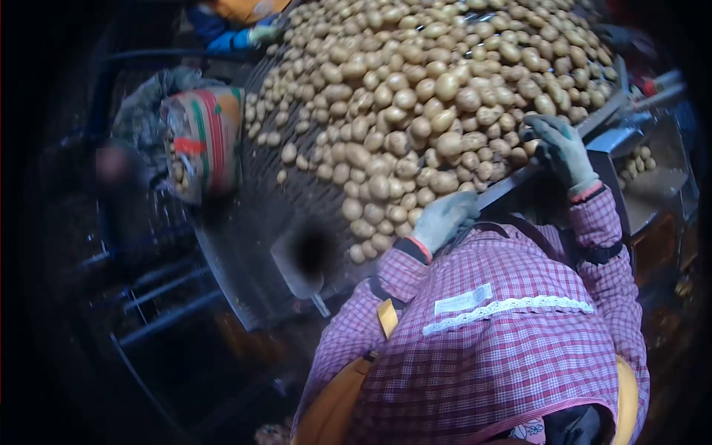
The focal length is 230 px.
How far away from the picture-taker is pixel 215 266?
1.162 metres

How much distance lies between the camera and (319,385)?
0.200 m

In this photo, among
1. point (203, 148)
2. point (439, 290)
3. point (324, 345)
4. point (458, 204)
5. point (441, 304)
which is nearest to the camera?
point (441, 304)

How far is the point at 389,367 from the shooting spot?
7.10 inches

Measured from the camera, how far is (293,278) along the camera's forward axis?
2.547ft

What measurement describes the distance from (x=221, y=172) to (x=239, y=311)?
0.879m

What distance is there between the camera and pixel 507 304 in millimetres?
176

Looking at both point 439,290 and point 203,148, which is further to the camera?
point 203,148

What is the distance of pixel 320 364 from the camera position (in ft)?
0.840

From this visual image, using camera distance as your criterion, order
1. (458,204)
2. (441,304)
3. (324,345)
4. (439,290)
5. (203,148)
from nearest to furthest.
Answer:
(441,304), (439,290), (324,345), (458,204), (203,148)

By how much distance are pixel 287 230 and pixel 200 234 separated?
0.865 meters

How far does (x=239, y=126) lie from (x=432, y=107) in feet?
2.291

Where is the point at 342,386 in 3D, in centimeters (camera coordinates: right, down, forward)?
(-2.8, 17.0, 20.0)

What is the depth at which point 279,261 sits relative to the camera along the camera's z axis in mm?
803

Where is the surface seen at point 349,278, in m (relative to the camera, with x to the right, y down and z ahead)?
(-0.060, 0.159, 0.700)

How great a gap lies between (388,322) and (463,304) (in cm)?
12.5

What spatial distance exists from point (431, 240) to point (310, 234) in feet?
1.546

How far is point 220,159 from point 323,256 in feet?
1.651

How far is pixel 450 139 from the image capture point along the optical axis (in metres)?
0.426

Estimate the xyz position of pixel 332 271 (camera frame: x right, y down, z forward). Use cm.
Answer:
(-11.7, 14.0, 71.2)

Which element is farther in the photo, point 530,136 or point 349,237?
point 349,237

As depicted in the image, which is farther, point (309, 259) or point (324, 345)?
point (309, 259)

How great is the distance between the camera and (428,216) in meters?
0.381
